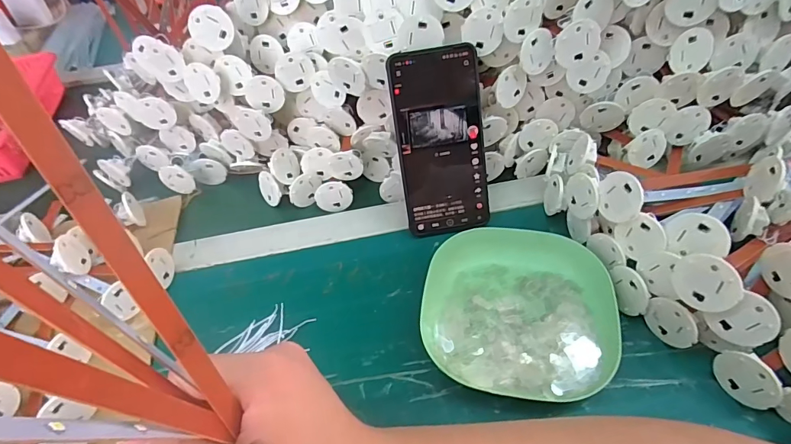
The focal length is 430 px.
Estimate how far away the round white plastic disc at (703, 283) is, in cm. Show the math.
Edges: (671, 283), (742, 283)
Real size across the line of sight ~ 4.7 cm
Apparent size = 742 - 671 = 71 px
Distance from the camera = focal length * real size / apparent size = 430 * 4.7 / 71 = 28.5 cm
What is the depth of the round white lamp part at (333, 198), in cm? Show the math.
Edges: (314, 196), (353, 196)
Real size across the line of sight ~ 4.2 cm
Apparent size = 353 - 314 = 39 px
Distance from the camera = focal length * real size / apparent size = 430 * 4.2 / 39 = 46.3 cm
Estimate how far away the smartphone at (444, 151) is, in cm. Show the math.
Edges: (430, 47), (455, 231)
Real size across the line of sight ~ 16.7 cm
Apparent size = sqrt((455 - 430)**2 + (231 - 47)**2) = 186 px
Distance from the camera = focal length * real size / apparent size = 430 * 16.7 / 186 = 38.6 cm
